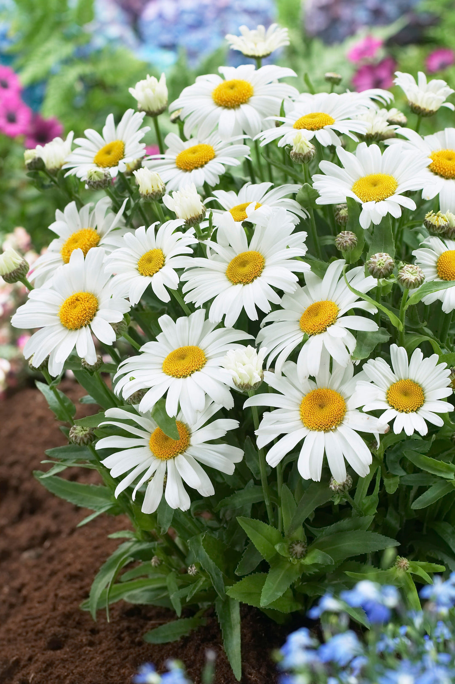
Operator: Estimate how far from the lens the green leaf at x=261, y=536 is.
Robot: 57.8 centimetres
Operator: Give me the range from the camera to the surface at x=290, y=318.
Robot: 56.7 centimetres
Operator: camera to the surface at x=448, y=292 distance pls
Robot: 56.4 centimetres
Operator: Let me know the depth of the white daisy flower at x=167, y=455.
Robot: 57.8 centimetres
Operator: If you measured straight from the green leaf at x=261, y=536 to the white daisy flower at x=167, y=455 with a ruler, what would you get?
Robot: 6.9 centimetres
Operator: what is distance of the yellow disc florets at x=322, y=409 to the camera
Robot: 55.5 centimetres
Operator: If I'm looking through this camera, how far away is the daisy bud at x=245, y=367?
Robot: 52.7 centimetres
